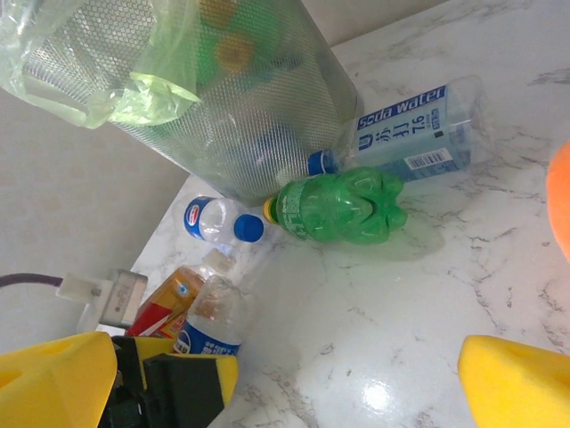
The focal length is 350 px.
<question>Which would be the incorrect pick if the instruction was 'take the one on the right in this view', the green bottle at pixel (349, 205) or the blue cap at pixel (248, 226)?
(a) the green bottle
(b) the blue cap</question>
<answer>(b)</answer>
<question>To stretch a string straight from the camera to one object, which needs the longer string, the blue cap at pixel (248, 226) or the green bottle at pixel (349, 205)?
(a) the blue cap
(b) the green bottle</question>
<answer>(a)</answer>
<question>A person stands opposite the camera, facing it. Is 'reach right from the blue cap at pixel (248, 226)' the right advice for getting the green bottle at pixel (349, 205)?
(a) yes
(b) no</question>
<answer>(b)</answer>
